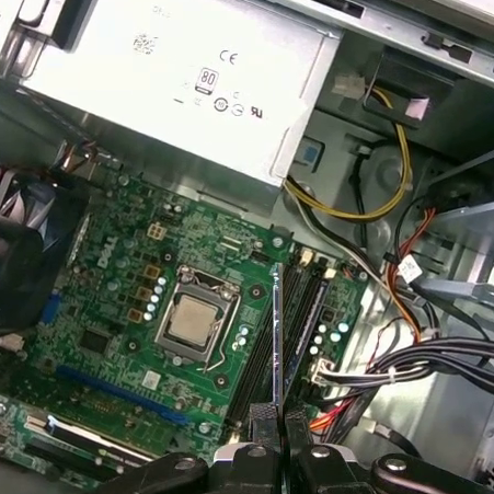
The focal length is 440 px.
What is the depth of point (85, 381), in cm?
32.8
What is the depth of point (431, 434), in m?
0.36
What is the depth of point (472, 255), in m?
0.35
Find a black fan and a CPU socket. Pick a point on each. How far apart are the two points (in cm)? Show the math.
Black fan: at (12, 257), depth ~ 23.4 cm
CPU socket: at (203, 307), depth ~ 33.7 cm
Gap across the image ~ 10.0 cm
Depth gap = 33.7 - 23.4 = 10.3 cm
Distance = sqrt(gap across the image**2 + depth gap**2) = sqrt(10.0**2 + 10.3**2) = 14.4 cm
